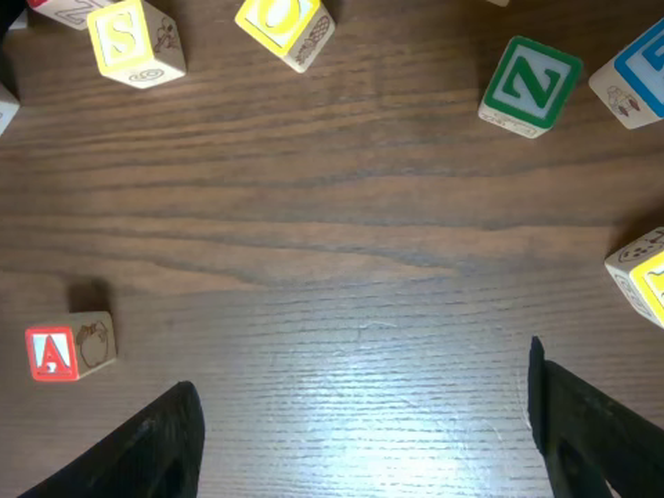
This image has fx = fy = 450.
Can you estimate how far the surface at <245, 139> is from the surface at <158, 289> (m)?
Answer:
About 0.100 m
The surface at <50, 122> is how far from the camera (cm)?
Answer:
About 26.5 cm
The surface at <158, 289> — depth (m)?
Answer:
About 0.262 m
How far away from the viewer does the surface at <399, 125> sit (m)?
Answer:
About 0.219 m
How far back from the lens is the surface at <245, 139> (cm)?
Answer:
About 23.8 cm
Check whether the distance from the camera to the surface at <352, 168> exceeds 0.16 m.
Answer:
Yes
